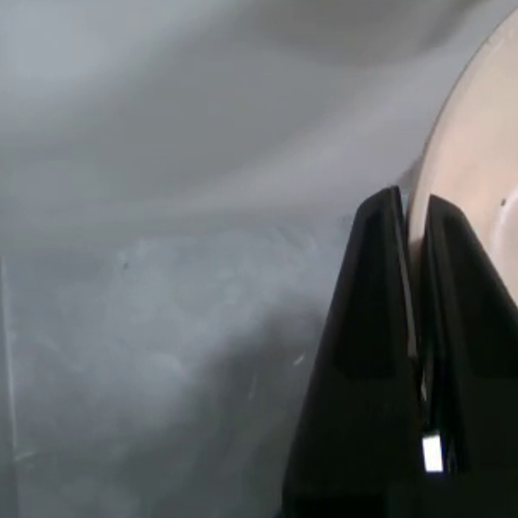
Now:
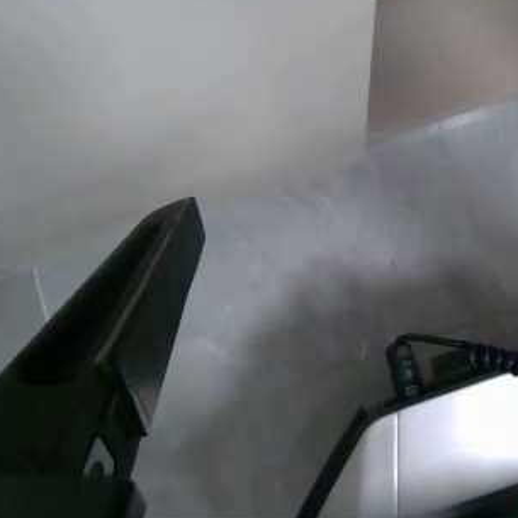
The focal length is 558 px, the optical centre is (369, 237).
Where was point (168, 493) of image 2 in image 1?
[103, 506]
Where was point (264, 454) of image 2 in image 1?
[207, 477]
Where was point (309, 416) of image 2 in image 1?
[259, 445]
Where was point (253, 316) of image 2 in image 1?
[222, 340]
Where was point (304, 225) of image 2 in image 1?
[286, 260]
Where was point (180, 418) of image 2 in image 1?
[130, 431]
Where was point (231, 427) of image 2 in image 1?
[180, 446]
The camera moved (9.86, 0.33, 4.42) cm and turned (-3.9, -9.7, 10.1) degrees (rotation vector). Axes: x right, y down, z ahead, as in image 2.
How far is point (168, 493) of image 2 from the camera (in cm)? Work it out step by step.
Match in image 1: (103, 506)
Lens distortion: small
Corrected for the turn = (103, 506) rotated by (3.9, 9.7, -10.1) degrees = (259, 478)
Disparity in x = 259 - 168 = 91 px
Pixels from centre = 259 - 369 = -110 px
Depth = (focal length × move right - pixels from centre × move ahead) / disparity = (558 × 9.86 - (-110) × 4.42) / 91 = (5501.88 - (-486.2)) / 91 = 5988.08 / 91 = 65.8 cm
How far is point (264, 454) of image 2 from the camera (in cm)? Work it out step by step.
Match in image 1: (207, 477)
Lens distortion: small
Corrected for the turn = (207, 477) rotated by (3.9, 9.7, -10.1) degrees = (346, 443)
Disparity in x = 346 - 264 = 82 px
Pixels from centre = 346 - 369 = -23 px
Depth = (focal length × move right - pixels from centre × move ahead) / disparity = (558 × 9.86 - (-23) × 4.42) / 82 = (5501.88 - (-101.66)) / 82 = 5603.54 / 82 = 68.3 cm
